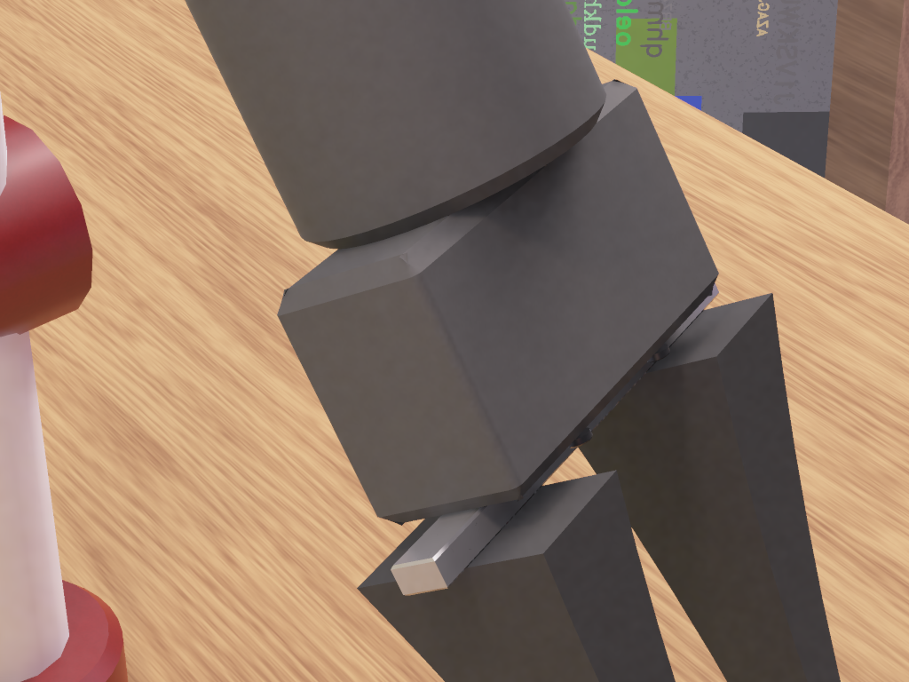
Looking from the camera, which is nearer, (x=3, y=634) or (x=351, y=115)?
(x=351, y=115)

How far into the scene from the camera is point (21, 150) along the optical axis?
62.6 centimetres

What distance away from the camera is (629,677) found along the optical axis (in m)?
0.401

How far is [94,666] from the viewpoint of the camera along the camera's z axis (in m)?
0.692

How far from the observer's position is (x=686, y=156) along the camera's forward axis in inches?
41.45

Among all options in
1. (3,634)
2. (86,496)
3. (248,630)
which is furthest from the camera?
(86,496)

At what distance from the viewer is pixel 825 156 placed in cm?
275.7

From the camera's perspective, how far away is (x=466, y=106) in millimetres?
383

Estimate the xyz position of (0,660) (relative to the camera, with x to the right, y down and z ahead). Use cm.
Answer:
(-13.4, 9.4, 67.9)

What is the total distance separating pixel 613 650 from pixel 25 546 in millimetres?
310

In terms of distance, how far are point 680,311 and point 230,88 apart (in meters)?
0.097

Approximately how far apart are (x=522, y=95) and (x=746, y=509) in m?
0.105

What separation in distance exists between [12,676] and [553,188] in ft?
1.104

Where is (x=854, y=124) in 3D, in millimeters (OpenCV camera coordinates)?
(330, -178, 1891)

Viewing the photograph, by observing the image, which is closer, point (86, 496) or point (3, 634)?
point (3, 634)

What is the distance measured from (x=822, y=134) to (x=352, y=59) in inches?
95.00

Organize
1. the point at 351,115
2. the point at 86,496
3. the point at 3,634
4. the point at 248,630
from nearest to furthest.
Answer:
1. the point at 351,115
2. the point at 3,634
3. the point at 248,630
4. the point at 86,496

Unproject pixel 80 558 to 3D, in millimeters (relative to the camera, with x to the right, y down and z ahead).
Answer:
(-130, 75, 797)

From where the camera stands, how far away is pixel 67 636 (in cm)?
70.2

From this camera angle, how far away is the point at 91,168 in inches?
41.47

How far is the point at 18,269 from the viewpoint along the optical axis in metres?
0.618

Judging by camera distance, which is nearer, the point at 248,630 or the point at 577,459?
the point at 248,630

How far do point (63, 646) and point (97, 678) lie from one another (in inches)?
0.66
